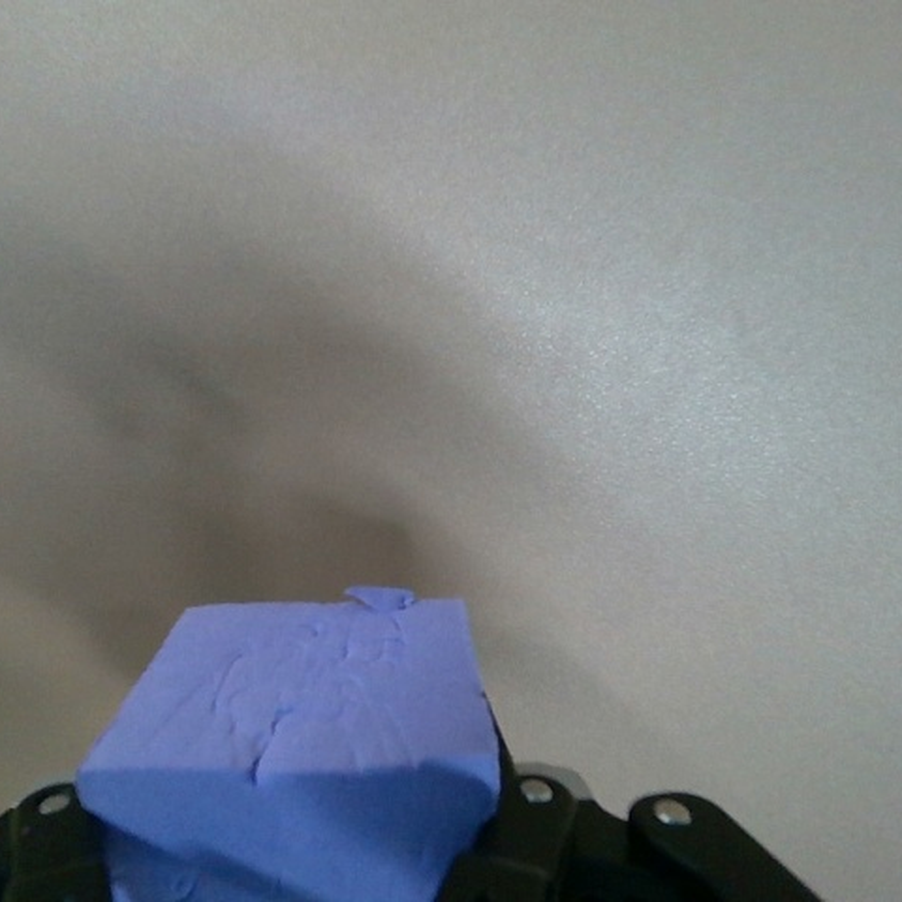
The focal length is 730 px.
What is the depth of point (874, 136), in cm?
17.0
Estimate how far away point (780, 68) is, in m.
0.170
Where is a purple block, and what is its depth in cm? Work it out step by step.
Location: (299, 752)
Opposite edges: (96, 745), (497, 745)
Size in pixels = 497 - 96 = 401 px
Real size ≈ 5.9 cm
Depth = focal length * real size / size in pixels = 730 * 5.9 / 401 = 10.7 cm
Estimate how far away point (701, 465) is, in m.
0.188
